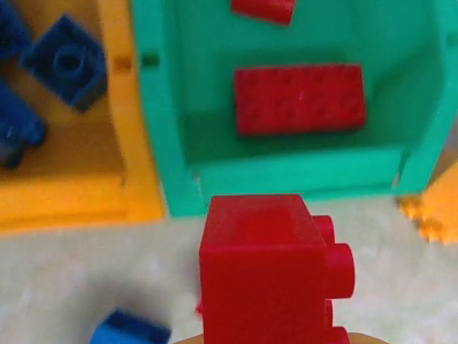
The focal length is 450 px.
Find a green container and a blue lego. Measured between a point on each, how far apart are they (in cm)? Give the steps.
Green container: at (378, 5), depth ~ 22.3 cm
Blue lego: at (65, 59), depth ~ 20.9 cm
Gap in the image plane ~ 15.2 cm
Depth gap = 22.3 - 20.9 = 1.4 cm
Distance = sqrt(gap in the image plane**2 + depth gap**2) = sqrt(15.2**2 + 1.4**2) = 15.3 cm
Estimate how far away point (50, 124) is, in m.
0.225
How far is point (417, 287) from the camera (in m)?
0.245
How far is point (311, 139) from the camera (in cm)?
23.4
